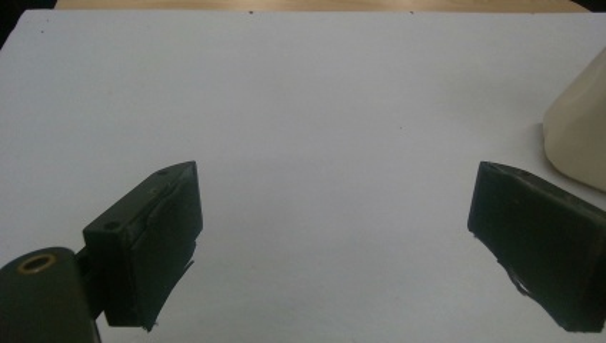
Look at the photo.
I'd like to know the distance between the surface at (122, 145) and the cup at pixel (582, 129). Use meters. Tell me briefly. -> The distance is about 0.29 m.
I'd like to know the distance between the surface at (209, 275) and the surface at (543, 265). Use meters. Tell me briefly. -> The distance is about 0.13 m.
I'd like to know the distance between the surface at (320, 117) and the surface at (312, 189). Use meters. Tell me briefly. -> The distance is about 0.07 m.
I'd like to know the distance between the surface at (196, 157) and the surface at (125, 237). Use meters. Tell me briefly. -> The distance is about 0.13 m.
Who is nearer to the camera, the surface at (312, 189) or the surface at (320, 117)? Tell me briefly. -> The nearer one is the surface at (312, 189).
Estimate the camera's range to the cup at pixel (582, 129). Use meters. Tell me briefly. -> 0.20 m or so.
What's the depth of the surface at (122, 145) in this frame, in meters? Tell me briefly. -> 0.19 m, roughly.
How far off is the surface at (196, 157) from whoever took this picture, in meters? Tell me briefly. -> I'd estimate 0.19 m.
